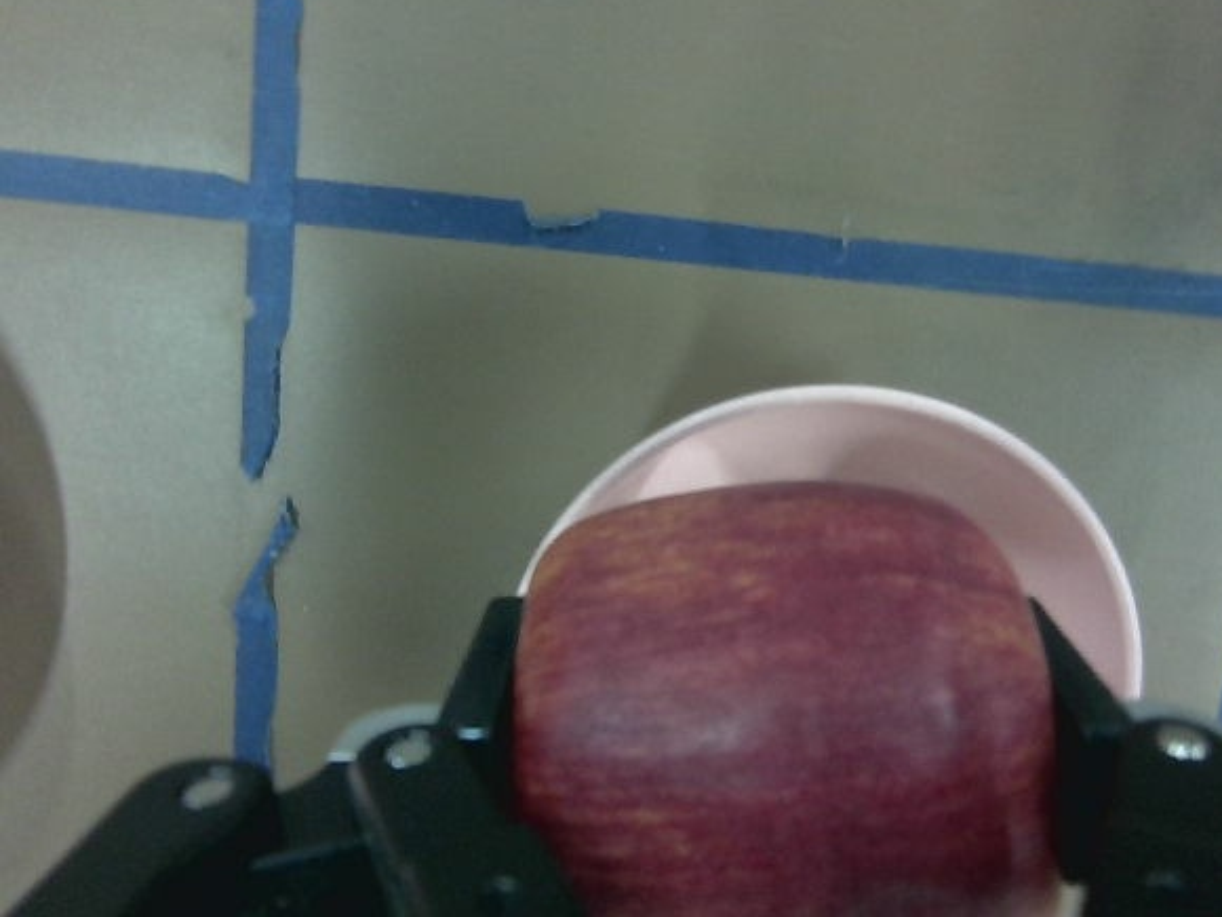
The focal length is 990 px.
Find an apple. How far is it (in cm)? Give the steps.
Position in the image: (784, 715)
Edge pixels: (515, 699), (1048, 699)
Size in the image = 1048 − 515 = 533 px
Physical size ≈ 6.5 cm
Distance from the camera = focal length × physical size ÷ size in the image = 990 × 6.5 ÷ 533 = 12.1 cm
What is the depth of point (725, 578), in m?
0.122
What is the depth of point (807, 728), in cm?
11.2
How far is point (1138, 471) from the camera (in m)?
0.236
